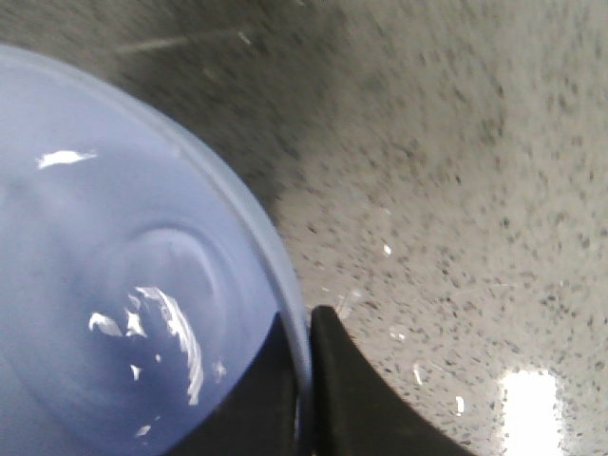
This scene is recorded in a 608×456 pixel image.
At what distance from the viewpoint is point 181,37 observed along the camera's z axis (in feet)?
0.604

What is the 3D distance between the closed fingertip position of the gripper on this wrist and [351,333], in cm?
7.2

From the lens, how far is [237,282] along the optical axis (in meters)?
0.146

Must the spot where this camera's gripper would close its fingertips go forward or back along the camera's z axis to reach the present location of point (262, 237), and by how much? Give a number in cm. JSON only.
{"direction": "forward", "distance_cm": 2.4}

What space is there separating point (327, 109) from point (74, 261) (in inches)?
4.02

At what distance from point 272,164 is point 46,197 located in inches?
3.11

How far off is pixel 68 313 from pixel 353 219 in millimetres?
103

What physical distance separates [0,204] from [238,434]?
4.41 inches

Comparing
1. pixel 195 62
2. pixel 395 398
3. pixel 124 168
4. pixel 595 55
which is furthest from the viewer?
pixel 195 62

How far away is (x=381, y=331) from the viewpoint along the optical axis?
183mm

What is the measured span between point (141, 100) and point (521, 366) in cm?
18.1

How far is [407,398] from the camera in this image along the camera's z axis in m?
0.185

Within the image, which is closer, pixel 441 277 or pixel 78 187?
pixel 78 187

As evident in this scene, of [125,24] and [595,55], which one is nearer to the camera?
[595,55]

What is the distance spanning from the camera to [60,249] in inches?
5.69

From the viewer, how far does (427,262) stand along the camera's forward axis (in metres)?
0.177

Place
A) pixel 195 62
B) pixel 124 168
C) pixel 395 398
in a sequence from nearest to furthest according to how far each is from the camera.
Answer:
pixel 395 398
pixel 124 168
pixel 195 62

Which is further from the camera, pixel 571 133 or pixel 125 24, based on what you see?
pixel 125 24

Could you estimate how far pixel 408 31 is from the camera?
16.9 centimetres

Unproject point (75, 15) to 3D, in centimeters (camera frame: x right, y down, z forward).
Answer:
(-9.5, -8.2, 19.1)

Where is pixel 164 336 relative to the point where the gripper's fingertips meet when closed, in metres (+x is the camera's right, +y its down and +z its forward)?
(-0.047, 0.007, 0.035)

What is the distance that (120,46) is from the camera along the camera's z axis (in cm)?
18.9

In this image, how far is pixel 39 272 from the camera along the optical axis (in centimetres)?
14.4

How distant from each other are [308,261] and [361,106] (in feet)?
0.208

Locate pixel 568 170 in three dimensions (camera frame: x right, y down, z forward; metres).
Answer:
(0.092, -0.017, 0.165)

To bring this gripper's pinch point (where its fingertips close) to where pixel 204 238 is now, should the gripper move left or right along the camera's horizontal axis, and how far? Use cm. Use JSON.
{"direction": "left", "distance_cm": 3.3}

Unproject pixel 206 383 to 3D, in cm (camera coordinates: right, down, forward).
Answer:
(-3.2, 5.3, 14.9)
